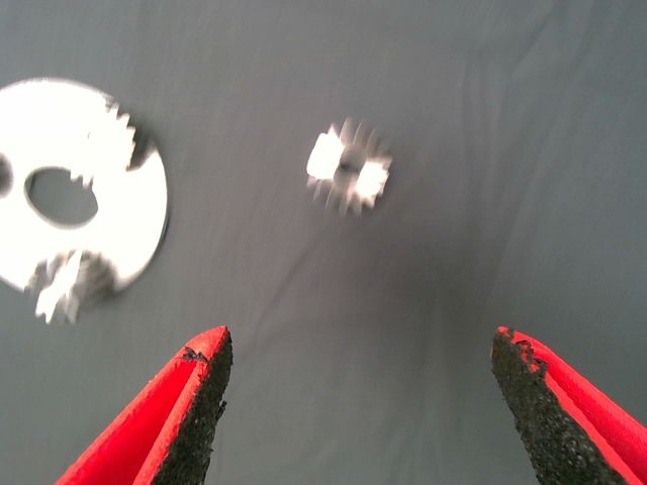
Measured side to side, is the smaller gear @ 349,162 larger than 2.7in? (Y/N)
N.
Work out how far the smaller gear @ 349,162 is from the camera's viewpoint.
The depth of the smaller gear @ 349,162 is 26.9cm.
